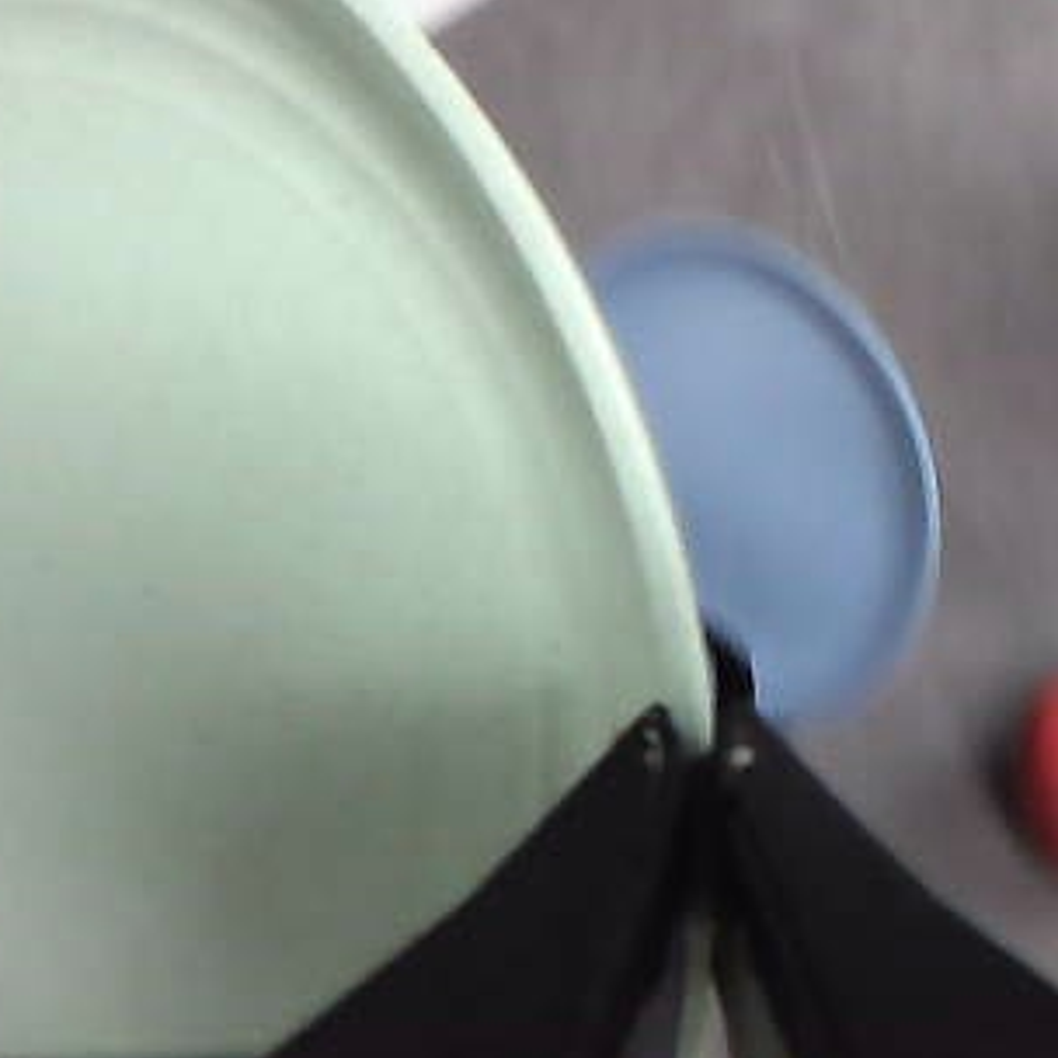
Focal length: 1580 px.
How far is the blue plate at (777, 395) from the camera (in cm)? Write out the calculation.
Real size ≈ 18.4 cm
Opposite edges: (715, 223), (870, 689)
Apparent size = √((870 − 715)² + (689 − 223)²) = 491 px
Distance from the camera = focal length × real size ÷ apparent size = 1580 × 18.4 ÷ 491 = 59.2 cm
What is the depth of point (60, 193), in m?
0.163
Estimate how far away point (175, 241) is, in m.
0.160
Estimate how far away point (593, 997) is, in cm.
8.7
